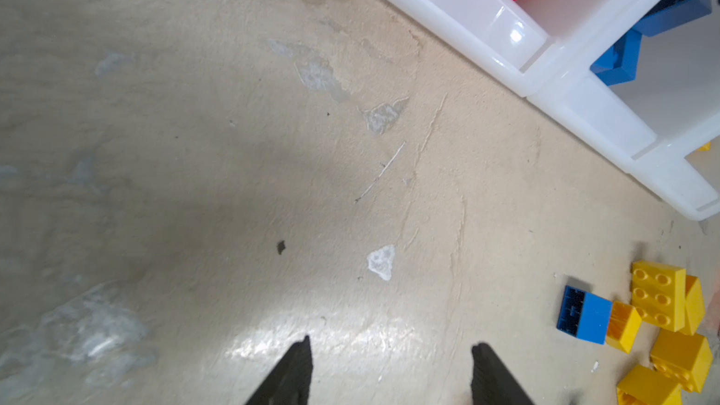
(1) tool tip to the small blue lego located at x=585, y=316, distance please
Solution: 0.197 m
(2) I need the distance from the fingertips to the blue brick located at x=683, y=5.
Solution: 0.226 m
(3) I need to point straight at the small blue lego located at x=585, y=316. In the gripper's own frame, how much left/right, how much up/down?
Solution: right: 0.142 m, then down: 0.093 m
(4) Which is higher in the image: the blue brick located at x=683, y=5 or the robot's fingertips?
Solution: the blue brick located at x=683, y=5
